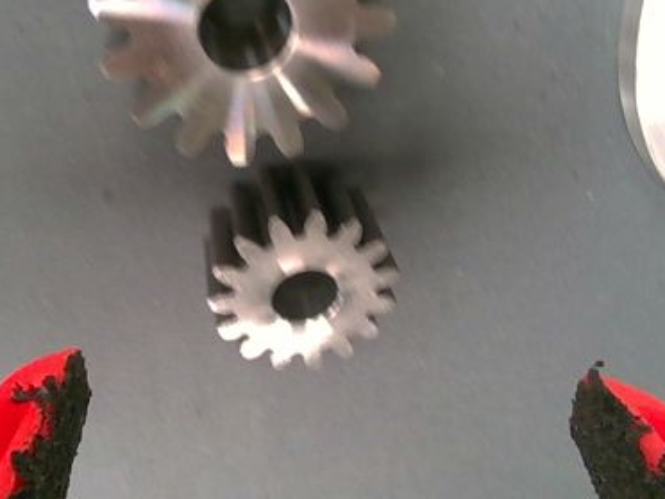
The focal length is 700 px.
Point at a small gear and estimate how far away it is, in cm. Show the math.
Location: (299, 262)
Edge pixels: (297, 166), (304, 361)
Apparent span = √((304 − 297)² + (361 − 166)²) = 195 px
Actual span ≈ 4.7 cm
Depth = focal length × actual span / apparent span = 700 × 4.7 / 195 = 16.9 cm
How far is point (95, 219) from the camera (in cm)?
17.1
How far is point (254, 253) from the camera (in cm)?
15.2
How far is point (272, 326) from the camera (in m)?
0.164
